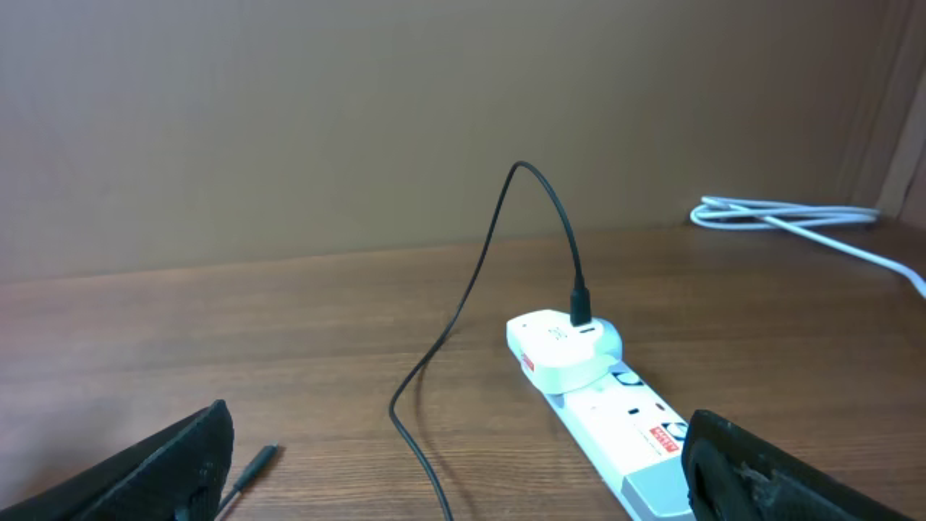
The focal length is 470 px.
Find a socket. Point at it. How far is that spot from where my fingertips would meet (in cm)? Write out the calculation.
Where the fingertips would meet: at (457, 431), depth ≈ 9.5 cm
Socket: at (622, 421), depth ≈ 29.6 cm
Ahead = object depth − fingertip depth = 29.6 − 9.5 = 20.1 cm
Right of the fingertips ≈ 10.4 cm
Down from the fingertips ≈ 6.8 cm
Distance = √(ahead² + right² + down²) = √(20.1² + 10.4² + 6.8²) = 23.6 cm
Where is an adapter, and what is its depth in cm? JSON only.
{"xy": [565, 348], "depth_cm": 31.9}
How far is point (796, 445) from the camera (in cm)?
29.7
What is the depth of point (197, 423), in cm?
8.3
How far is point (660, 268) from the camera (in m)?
0.520
